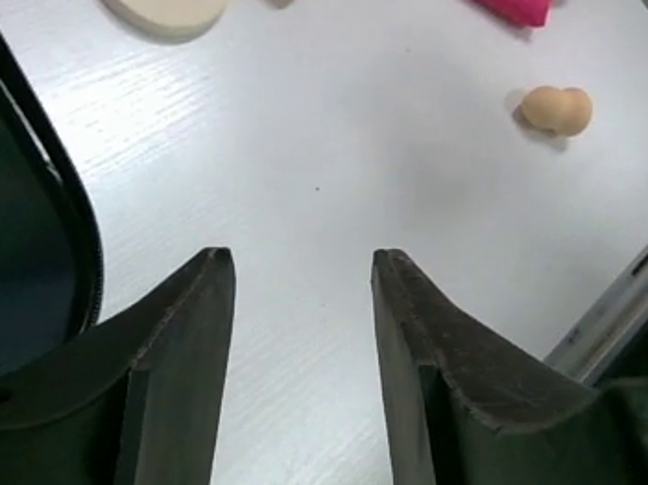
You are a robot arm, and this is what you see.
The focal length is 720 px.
**Question:** What's the depth of the spot at column 176, row 111 in this frame?
[A] 16.9 inches
[B] 31.5 inches
**Answer:** A

**Question:** Length of the straight line joining the spot at column 235, row 135 and the spot at column 0, row 52?
[A] 11.1 inches
[B] 16.9 inches
[C] 7.3 inches
[D] 25.7 inches
**Answer:** C

**Question:** What is the Euclidean distance between the spot at column 130, row 294 and the spot at column 176, row 111?
[A] 4.5 inches
[B] 9.8 inches
[C] 3.0 inches
[D] 6.6 inches
**Answer:** A

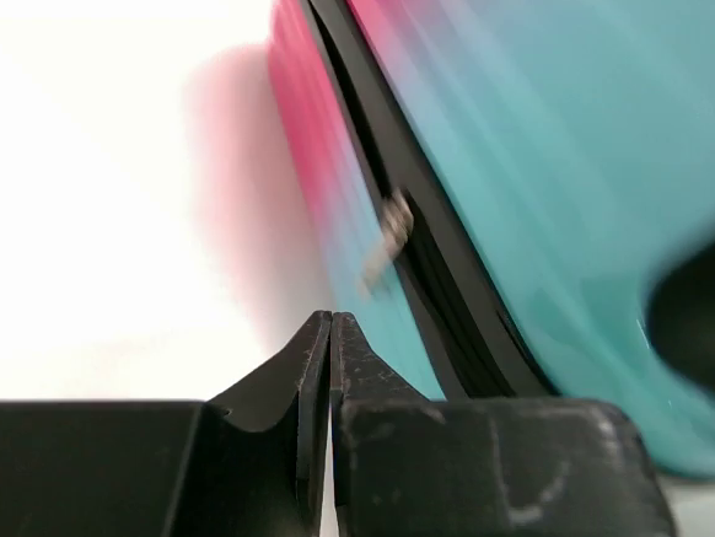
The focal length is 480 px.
**Question:** What's the depth of the spot at column 182, row 7 in this frame?
[A] 8.4 inches
[B] 4.4 inches
[C] 15.8 inches
[D] 30.0 inches
**Answer:** C

**Question:** Length of the straight line joining the spot at column 646, row 374 and the spot at column 317, row 299?
[A] 7.5 inches
[B] 15.5 inches
**Answer:** A

**Question:** What is the Euclidean distance between the spot at column 646, row 375 and the spot at column 382, row 295?
[A] 2.8 inches
[B] 4.5 inches
**Answer:** B

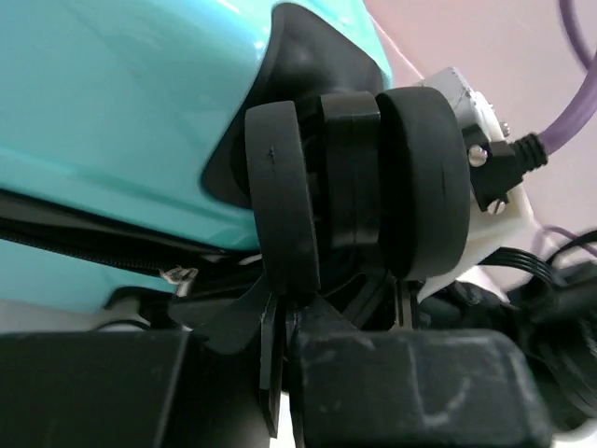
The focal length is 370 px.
**Question:** What's the depth of the spot at column 465, row 427 in this frame?
[A] 2.1 inches
[B] 1.1 inches
**Answer:** B

**Question:** Length of the straight line joining the spot at column 70, row 70 and the spot at column 93, row 107? (Unit: inches)
**Answer:** 0.4 inches

**Question:** What is the Euclidean distance between the spot at column 13, row 167 and the spot at column 392, row 263?
[A] 5.5 inches
[B] 1.7 inches
[C] 0.9 inches
[D] 3.0 inches
**Answer:** A

